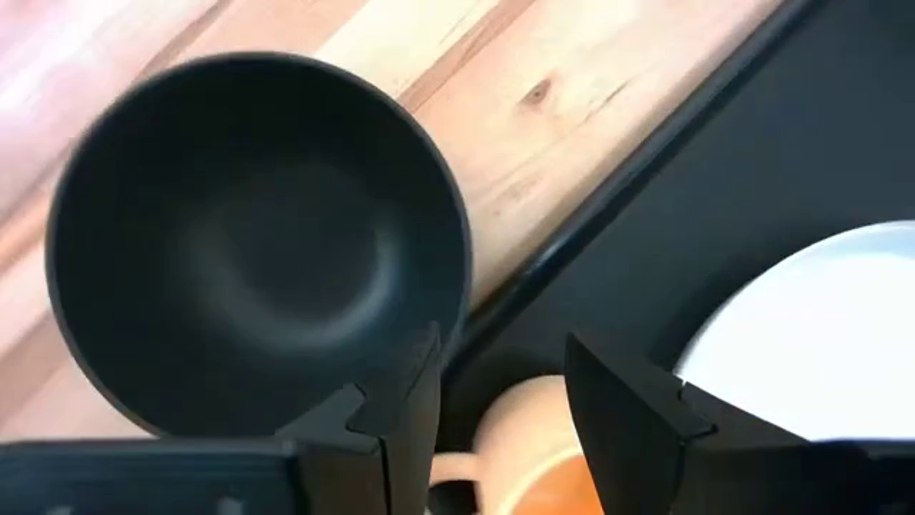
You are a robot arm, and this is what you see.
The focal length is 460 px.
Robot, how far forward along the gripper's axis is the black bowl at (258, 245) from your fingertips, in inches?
4.7 in

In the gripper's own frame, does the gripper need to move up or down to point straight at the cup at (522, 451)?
down

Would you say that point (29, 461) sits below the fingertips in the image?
yes

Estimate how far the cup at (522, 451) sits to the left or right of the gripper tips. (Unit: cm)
right by 1.5 cm

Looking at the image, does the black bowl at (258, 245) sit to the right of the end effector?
no

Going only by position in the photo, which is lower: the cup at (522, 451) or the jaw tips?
the cup at (522, 451)

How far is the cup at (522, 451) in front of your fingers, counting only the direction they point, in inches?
2.2 in

